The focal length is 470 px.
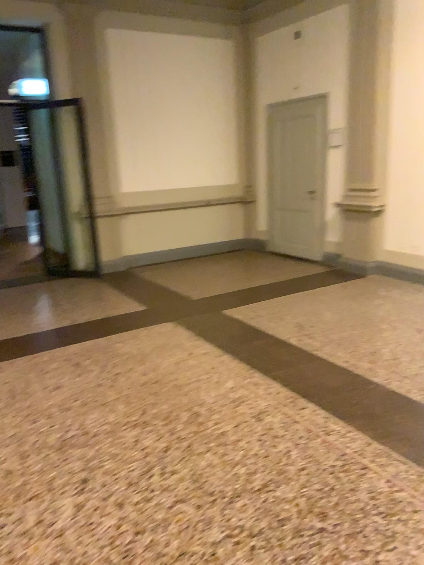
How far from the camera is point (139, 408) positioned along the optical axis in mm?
2898

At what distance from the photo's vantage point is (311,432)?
2.57 m

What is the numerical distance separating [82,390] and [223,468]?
127 centimetres

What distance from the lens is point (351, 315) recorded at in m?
4.39

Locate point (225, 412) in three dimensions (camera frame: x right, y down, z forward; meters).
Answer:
(0.08, 0.81, 2.81)

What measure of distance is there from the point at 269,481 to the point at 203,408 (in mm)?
752

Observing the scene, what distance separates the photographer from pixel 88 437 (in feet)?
8.58

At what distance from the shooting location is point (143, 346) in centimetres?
385

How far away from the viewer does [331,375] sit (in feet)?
10.6

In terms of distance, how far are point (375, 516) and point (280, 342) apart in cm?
194

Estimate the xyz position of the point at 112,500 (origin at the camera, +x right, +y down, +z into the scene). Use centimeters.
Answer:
(-44, 101, 212)

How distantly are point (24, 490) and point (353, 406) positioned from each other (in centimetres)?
184

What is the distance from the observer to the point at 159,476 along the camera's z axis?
2.27 metres

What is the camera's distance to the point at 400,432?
2533 mm

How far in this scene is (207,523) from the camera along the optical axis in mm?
1970

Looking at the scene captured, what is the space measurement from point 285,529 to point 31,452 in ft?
4.56

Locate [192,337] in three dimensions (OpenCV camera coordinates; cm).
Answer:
(-16, 52, 399)

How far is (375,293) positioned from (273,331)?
1.51 m
